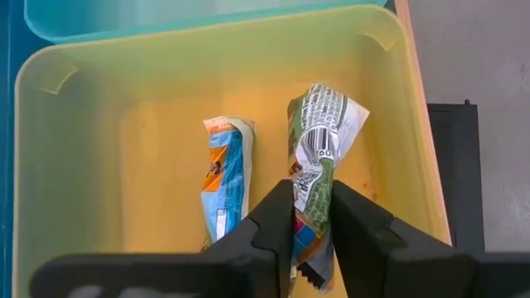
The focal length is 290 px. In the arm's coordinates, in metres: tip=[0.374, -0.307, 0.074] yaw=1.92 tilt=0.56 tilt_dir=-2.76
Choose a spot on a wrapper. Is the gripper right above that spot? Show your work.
Wrapper: pixel (310, 199)
Where the gripper would land: (308, 196)
Gap right in the picture: about -0.001 m
Gap up in the picture: about -0.002 m
Picture right, in the arm's axes = (cos(yaw), sin(yaw)) = (cos(1.92), sin(1.92)) = (-0.342, 0.940)
Picture up, in the arm's axes = (-sin(yaw), cos(yaw)) = (-0.940, -0.342)
Move = gap right * picture right + gap up * picture up = -0.001 * (-0.342, 0.940) + (-0.002) * (-0.940, -0.342) = (0.002, 0.000) m
New position = tip + move = (0.374, -0.307) + (0.002, 0.000) = (0.376, -0.307) m
Distance to move = sqrt(0.002^2 + 0.000^2) = 0.002 m
Lined up (within 0.02 m)? 0.002 < 0.02, so yes
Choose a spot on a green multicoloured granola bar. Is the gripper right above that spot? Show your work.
Green multicoloured granola bar: pixel (316, 141)
Where the gripper would land: (308, 196)
Gap right in the picture: about 0.001 m
Gap up in the picture: about 0.018 m
Picture right, in the arm's axes = (cos(yaw), sin(yaw)) = (cos(1.92), sin(1.92)) = (-0.342, 0.940)
Picture up, in the arm's axes = (-sin(yaw), cos(yaw)) = (-0.940, -0.342)
Move = gap right * picture right + gap up * picture up = 0.001 * (-0.342, 0.940) + 0.018 * (-0.940, -0.342) = (-0.017, -0.005) m
New position = tip + move = (0.374, -0.307) + (-0.017, -0.005) = (0.357, -0.312) m
Distance to move = sqrt((-0.017)^2 + (-0.005)^2) = 0.018 m
Lined up (within 0.02 m)? 0.018 < 0.02, so yes
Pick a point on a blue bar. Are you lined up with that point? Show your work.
Blue bar: pixel (224, 178)
Where the gripper would land: (308, 196)
Gap right in the picture: about -0.044 m
Gap up in the picture: about 0.012 m
Picture right, in the arm's axes = (cos(yaw), sin(yaw)) = (cos(1.92), sin(1.92)) = (-0.342, 0.940)
Picture up, in the arm's axes = (-sin(yaw), cos(yaw)) = (-0.940, -0.342)
Move = gap right * picture right + gap up * picture up = -0.044 * (-0.342, 0.940) + 0.012 * (-0.940, -0.342) = (0.004, -0.045) m
New position = tip + move = (0.374, -0.307) + (0.004, -0.045) = (0.378, -0.352) m
Distance to move = sqrt(0.004^2 + (-0.045)^2) = 0.045 m
Lined up (within 0.02 m)? 0.045 >= 0.02, so no
